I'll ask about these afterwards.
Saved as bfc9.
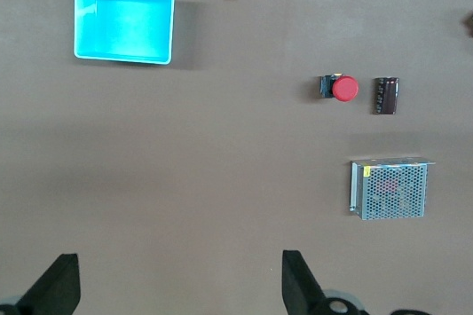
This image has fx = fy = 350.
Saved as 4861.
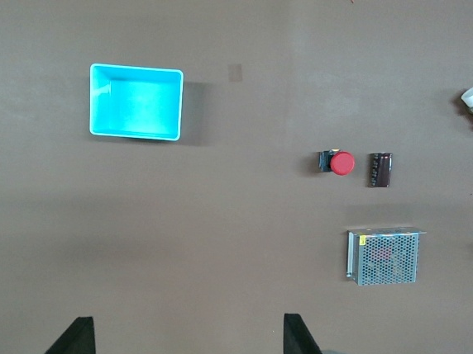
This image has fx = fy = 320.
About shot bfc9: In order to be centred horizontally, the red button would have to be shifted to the left.
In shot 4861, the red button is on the right.
